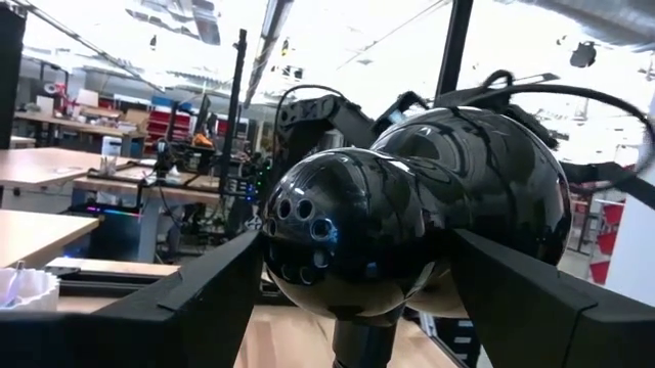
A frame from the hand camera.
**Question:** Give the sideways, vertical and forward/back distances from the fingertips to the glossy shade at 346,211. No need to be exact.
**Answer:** Left: 1 centimeter / up: 2 centimeters / back: 1 centimeter

